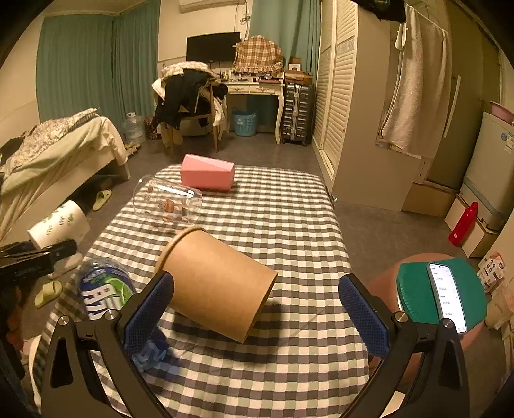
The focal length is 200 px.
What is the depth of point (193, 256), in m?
0.15
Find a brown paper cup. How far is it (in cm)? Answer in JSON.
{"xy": [222, 288], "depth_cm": 13.6}
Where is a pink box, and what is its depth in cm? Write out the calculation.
Location: (199, 171)
Opposite edges: (204, 188), (210, 158)
Span in the image = √((210 − 204)² + (188 − 158)²) = 31 px
Physical span ≈ 5.7 cm
Depth = focal length × physical span ÷ span in the image = 200 × 5.7 ÷ 31 = 36.8 cm
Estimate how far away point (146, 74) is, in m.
2.13
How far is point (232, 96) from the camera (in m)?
2.21
